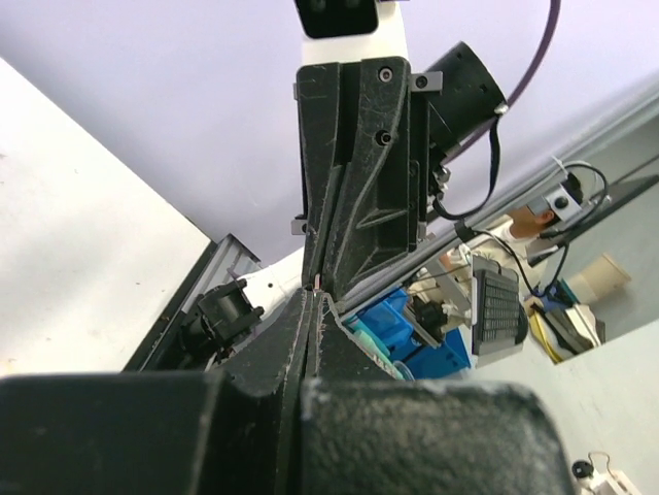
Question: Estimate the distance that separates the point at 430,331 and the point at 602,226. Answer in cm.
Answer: It comes to 243.9 cm.

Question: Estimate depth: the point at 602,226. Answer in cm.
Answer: About 313.0 cm.

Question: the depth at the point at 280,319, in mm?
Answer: The camera is 111 mm from the point at 280,319.

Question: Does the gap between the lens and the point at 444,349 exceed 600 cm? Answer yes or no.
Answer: No.

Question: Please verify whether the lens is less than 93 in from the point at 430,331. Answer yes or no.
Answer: Yes.

